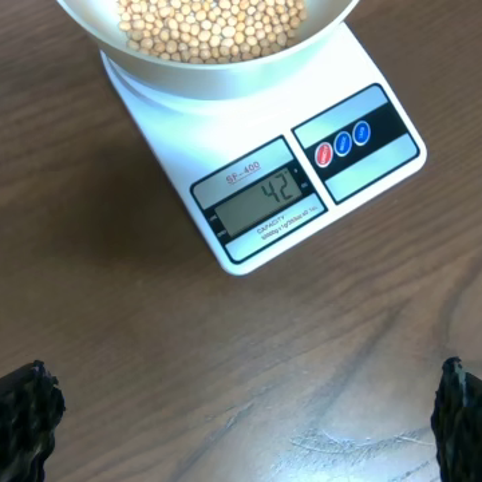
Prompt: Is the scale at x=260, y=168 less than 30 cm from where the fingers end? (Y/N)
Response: Y

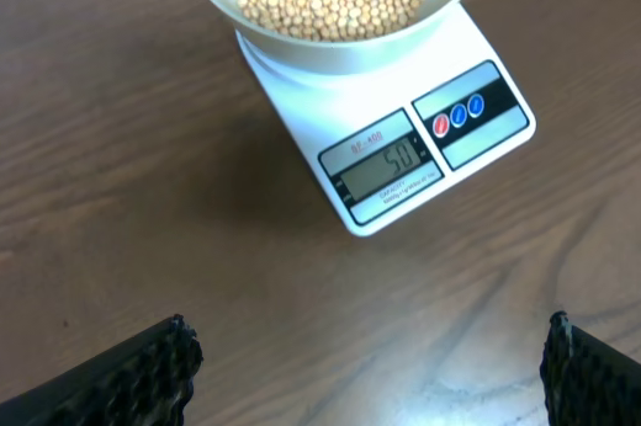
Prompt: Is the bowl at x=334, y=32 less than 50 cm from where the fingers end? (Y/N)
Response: Y

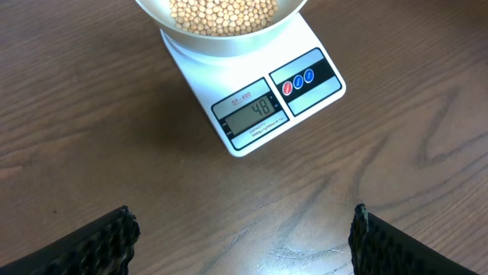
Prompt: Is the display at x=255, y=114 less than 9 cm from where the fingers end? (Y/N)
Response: N

